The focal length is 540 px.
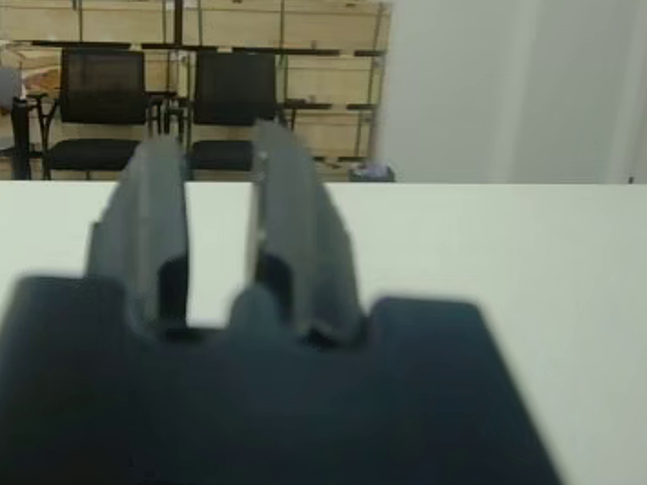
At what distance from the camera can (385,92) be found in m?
2.69

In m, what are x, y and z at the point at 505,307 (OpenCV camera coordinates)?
(0.124, 0.043, 0.416)

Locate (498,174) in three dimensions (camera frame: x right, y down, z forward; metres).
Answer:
(0.820, -0.336, 2.781)

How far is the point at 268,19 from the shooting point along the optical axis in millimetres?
2610

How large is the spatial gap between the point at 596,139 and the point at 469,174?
0.56 metres

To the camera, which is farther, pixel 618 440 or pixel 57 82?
pixel 57 82

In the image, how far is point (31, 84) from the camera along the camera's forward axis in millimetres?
2125

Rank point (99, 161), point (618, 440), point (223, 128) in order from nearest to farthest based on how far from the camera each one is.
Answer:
point (618, 440)
point (99, 161)
point (223, 128)

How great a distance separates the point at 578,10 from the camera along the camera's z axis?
2526 millimetres

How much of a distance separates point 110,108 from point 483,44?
173.8 cm

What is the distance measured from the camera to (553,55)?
101.59 inches

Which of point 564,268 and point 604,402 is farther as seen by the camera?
point 564,268

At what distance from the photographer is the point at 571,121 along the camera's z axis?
2690 millimetres

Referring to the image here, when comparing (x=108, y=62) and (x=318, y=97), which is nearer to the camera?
(x=108, y=62)

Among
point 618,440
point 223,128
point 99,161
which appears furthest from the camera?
point 223,128

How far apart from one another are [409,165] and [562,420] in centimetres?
248.7

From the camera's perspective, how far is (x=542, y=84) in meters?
2.62

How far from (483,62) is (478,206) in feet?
7.08

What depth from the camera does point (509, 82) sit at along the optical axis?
263.4 cm

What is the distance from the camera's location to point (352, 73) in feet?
9.10

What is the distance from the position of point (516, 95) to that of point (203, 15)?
152.0 cm

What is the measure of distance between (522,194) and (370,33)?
2235 millimetres

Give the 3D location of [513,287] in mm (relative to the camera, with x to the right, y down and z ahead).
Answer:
(140, 32, 452)
